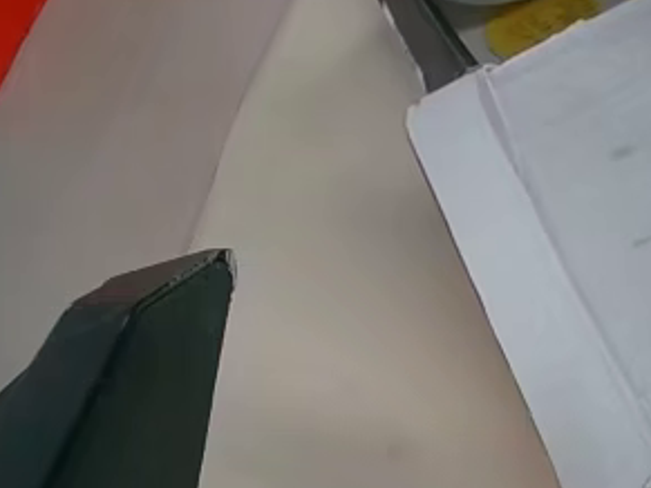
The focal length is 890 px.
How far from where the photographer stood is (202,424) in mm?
95

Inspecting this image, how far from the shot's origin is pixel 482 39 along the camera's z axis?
0.962ft

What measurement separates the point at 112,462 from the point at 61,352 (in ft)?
0.034

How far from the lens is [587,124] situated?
0.215 m

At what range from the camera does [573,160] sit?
0.702 feet

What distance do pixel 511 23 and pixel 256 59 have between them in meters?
0.103

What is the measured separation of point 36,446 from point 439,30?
0.688ft

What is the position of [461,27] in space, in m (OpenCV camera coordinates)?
(0.047, -0.074, 0.299)

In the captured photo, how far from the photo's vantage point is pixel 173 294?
87mm

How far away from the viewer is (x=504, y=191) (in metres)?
0.217

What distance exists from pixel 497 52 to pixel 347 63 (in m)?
0.057

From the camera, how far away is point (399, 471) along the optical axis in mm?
229

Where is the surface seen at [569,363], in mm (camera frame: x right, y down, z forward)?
(58, 29, 205)

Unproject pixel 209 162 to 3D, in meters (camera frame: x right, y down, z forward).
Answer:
(-0.041, -0.030, 0.328)

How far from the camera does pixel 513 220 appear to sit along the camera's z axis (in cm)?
21.5

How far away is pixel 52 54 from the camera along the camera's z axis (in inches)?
16.14
